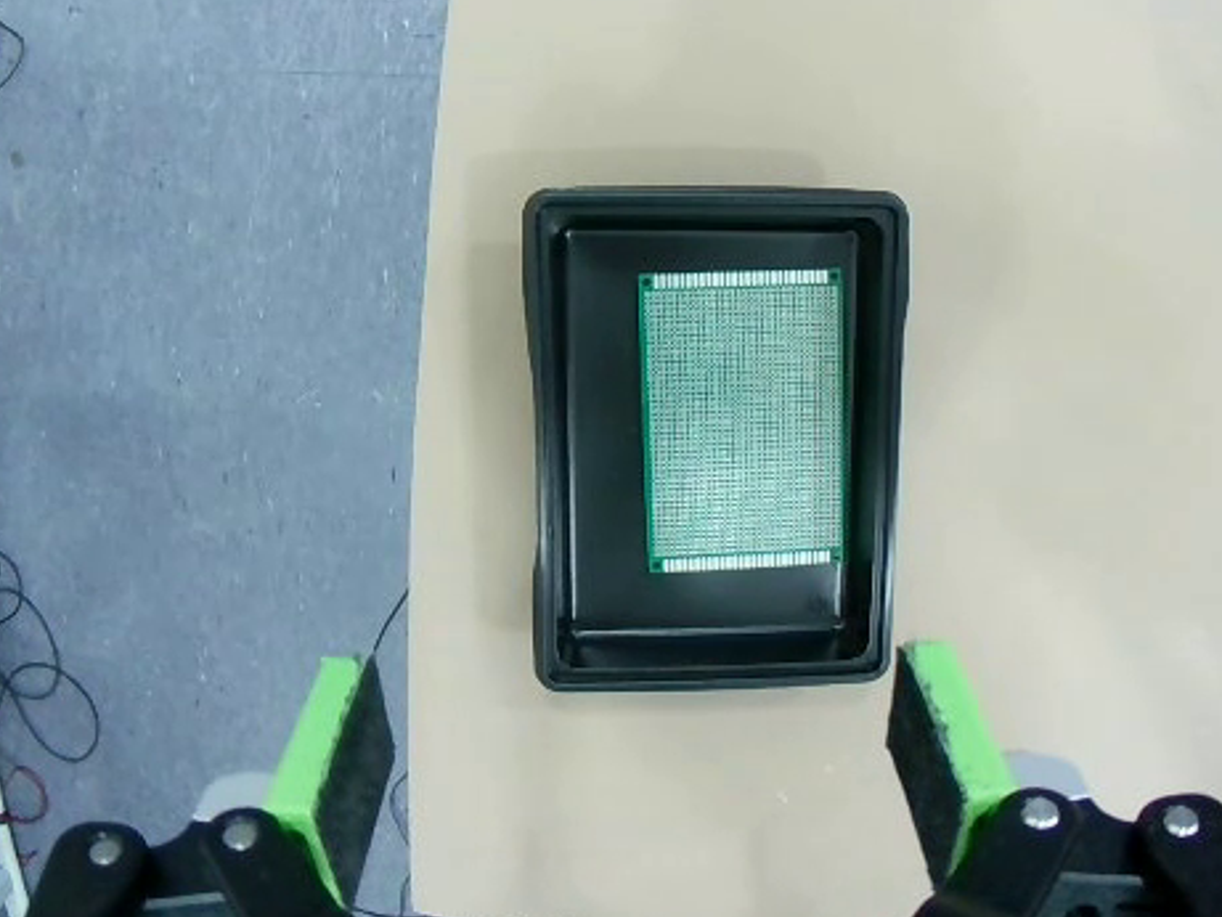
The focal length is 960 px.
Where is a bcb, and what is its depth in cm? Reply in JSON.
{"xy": [743, 420], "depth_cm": 37.1}
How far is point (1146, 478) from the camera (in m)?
0.39
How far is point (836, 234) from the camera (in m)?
0.36
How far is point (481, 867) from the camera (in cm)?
40.0
